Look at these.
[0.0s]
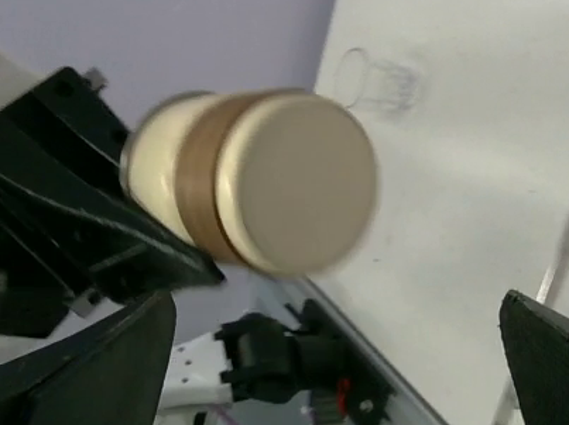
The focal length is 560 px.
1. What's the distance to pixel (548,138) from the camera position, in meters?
about 0.422 m
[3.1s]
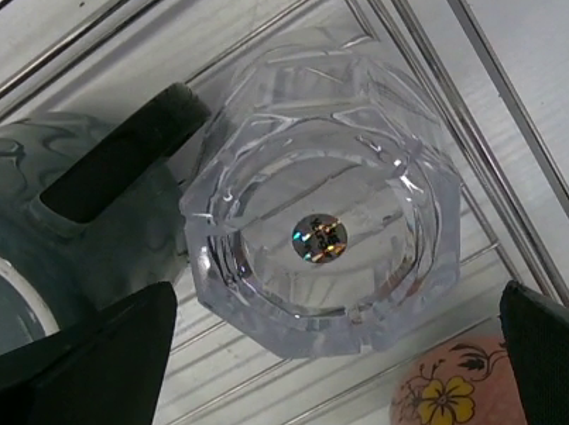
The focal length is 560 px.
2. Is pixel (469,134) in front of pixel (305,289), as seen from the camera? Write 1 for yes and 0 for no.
0
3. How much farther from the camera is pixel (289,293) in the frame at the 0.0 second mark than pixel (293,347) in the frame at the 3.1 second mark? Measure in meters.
0.663 m
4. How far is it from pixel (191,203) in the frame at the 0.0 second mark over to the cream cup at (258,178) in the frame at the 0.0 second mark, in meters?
about 0.031 m
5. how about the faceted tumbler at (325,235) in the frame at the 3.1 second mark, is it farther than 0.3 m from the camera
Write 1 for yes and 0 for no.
0
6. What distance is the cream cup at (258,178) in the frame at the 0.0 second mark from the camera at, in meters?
about 0.168 m
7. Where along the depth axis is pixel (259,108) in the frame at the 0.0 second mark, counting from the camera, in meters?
about 0.168 m
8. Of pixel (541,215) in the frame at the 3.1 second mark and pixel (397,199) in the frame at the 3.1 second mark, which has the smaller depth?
pixel (397,199) in the frame at the 3.1 second mark
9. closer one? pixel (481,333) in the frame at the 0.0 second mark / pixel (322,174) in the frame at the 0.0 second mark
pixel (322,174) in the frame at the 0.0 second mark
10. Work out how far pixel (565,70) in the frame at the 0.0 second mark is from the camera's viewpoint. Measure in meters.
about 0.412 m
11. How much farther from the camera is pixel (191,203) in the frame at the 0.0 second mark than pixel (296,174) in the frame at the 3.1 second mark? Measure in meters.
0.062 m
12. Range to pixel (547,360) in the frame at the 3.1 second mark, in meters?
about 0.110 m
